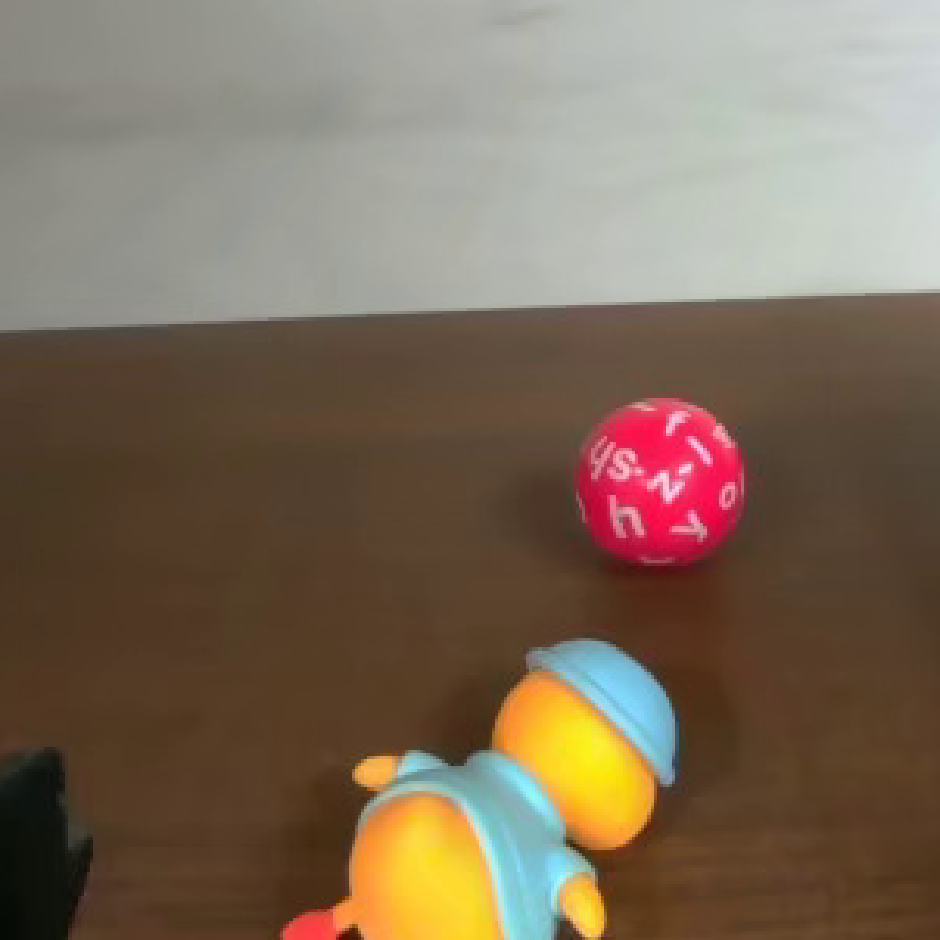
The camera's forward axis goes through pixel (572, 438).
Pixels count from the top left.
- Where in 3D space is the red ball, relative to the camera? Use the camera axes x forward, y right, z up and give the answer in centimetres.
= (36.9, 3.3, -1.2)
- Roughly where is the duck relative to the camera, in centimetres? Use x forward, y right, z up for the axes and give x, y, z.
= (23.8, -2.5, -10.1)
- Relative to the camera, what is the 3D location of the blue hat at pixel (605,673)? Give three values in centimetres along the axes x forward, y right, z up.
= (28.6, 1.0, -6.7)
